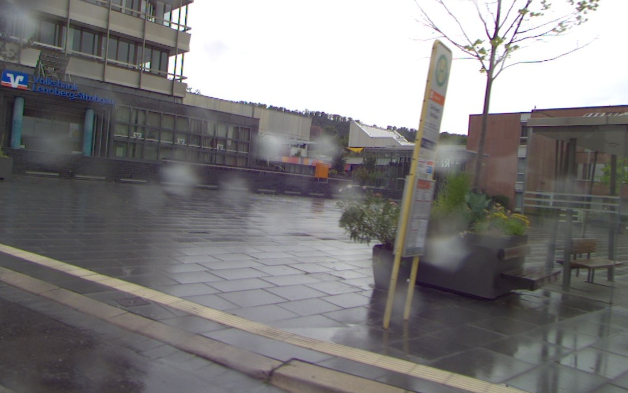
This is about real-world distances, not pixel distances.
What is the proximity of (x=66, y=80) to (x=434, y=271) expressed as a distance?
93.7ft

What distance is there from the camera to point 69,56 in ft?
108

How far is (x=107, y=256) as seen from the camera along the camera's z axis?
7635 mm

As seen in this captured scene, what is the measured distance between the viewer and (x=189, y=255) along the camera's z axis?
853 cm

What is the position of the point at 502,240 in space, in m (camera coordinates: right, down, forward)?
(2.65, 0.59, 7.34)

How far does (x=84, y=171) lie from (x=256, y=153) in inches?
621

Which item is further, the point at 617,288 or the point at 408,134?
the point at 617,288

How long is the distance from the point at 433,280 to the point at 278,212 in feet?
36.5

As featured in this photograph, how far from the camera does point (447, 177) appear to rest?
8.67m

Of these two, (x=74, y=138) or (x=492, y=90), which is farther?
(x=74, y=138)

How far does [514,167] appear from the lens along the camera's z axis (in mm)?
51538

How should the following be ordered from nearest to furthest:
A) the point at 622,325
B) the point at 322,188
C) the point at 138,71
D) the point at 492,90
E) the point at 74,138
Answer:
1. the point at 622,325
2. the point at 492,90
3. the point at 74,138
4. the point at 322,188
5. the point at 138,71

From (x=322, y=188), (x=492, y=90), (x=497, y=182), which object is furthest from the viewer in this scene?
(x=497, y=182)

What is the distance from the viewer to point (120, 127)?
3063cm

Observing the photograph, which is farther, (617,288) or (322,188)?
(322,188)

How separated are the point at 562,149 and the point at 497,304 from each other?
356 centimetres

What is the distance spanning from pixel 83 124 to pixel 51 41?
6.51m

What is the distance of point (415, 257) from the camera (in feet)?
18.9

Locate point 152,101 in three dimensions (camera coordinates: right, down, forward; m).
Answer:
(-10.04, -5.68, 31.75)

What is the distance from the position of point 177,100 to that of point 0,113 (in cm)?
1290

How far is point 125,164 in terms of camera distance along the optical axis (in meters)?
25.6

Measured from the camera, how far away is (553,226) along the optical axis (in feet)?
31.7

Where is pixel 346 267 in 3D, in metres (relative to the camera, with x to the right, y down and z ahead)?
(0.55, 1.17, 8.86)
